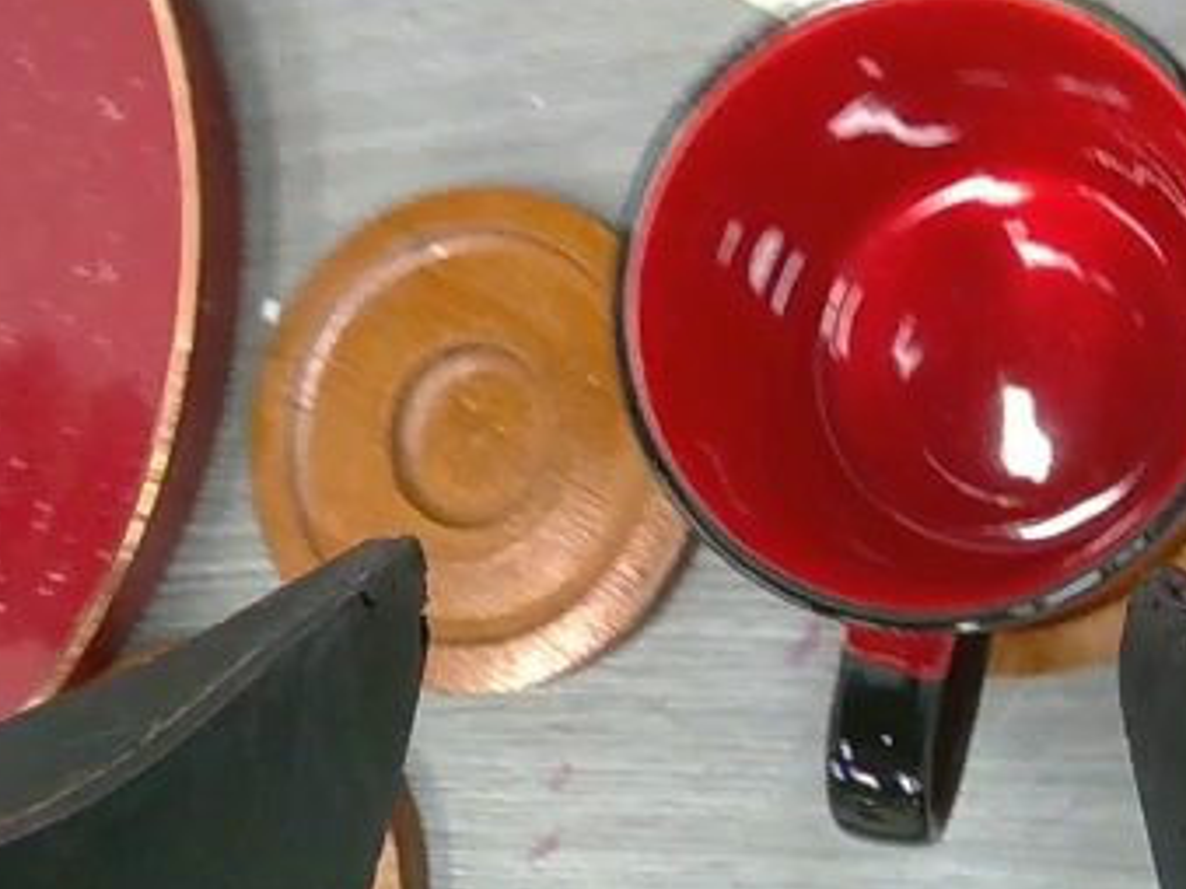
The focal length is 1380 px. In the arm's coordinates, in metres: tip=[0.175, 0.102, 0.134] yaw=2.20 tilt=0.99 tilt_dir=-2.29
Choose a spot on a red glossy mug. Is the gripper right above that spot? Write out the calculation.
Red glossy mug: pixel (942, 260)
Spot straight below the gripper: (845, 581)
Offset right in the picture ≈ -0.003 m
Offset up in the picture ≈ 0.057 m
Picture right, in the arm's axes = (cos(yaw), sin(yaw)) = (cos(2.20), sin(2.20)) = (-0.589, 0.808)
Picture up, in the arm's axes = (-sin(yaw), cos(yaw)) = (-0.808, -0.589)
Move = offset right × picture right + offset up × picture up = -0.003 × (-0.589, 0.808) + 0.057 × (-0.808, -0.589) = (-0.044, -0.036) m
Target = tip + move = (0.175, 0.102) + (-0.044, -0.036) = (0.131, 0.066) m
Distance to move = √((-0.044)² + (-0.036)²) = 0.057 m
Lined up (within 0.02 m)? 0.057 ≥ 0.02, so no
